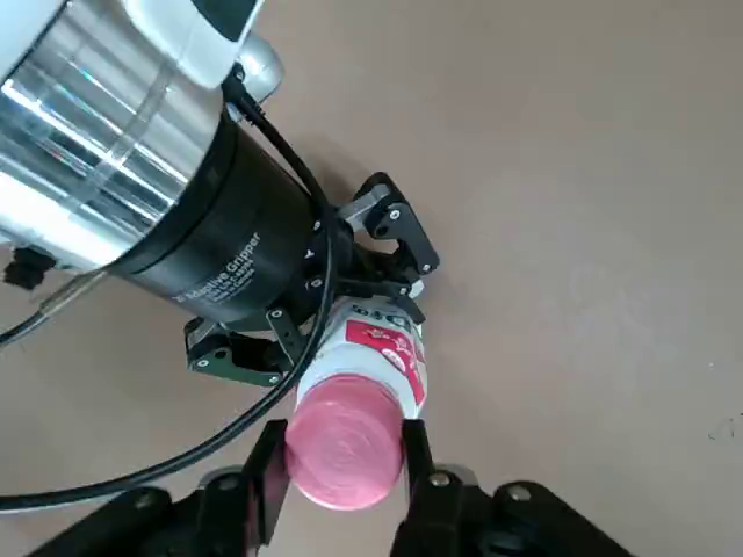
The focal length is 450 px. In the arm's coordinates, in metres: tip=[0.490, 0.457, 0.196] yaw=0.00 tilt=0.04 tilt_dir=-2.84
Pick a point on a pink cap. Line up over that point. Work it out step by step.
Pink cap: pixel (343, 440)
Going straight down, the gripper lands at: (348, 437)
Offset right in the picture ≈ 0.000 m
Offset up in the picture ≈ 0.007 m
Picture right, in the arm's axes = (cos(yaw), sin(yaw)) = (cos(0.00), sin(0.00)) = (1.000, 0.000)
Picture up, in the arm's axes = (-sin(yaw), cos(yaw)) = (0.000, 1.000)
Move = offset right × picture right + offset up × picture up = 0.000 × (1.000, 0.000) + 0.007 × (0.000, 1.000) = (0.000, 0.007) m
Goal = tip + move = (0.490, 0.457) + (0.000, 0.007) = (0.490, 0.464) m
Length of the move = √(0.000² + 0.007²) = 0.007 m
Already lined up (within 0.02 m)? 0.007 < 0.02, so yes
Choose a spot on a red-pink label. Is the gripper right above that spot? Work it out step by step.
Red-pink label: pixel (384, 344)
Going straight down, the gripper lands at: (348, 437)
Offset right in the picture ≈ 0.012 m
Offset up in the picture ≈ 0.023 m
Picture right, in the arm's axes = (cos(yaw), sin(yaw)) = (cos(0.00), sin(0.00)) = (1.000, 0.000)
Picture up, in the arm's axes = (-sin(yaw), cos(yaw)) = (0.000, 1.000)
Move = offset right × picture right + offset up × picture up = 0.012 × (1.000, 0.000) + 0.023 × (0.000, 1.000) = (0.012, 0.023) m
Goal = tip + move = (0.490, 0.457) + (0.012, 0.023) = (0.502, 0.480) m
Length of the move = √(0.012² + 0.023²) = 0.026 m
Lined up (within 0.02 m)? 0.026 ≥ 0.02, so no
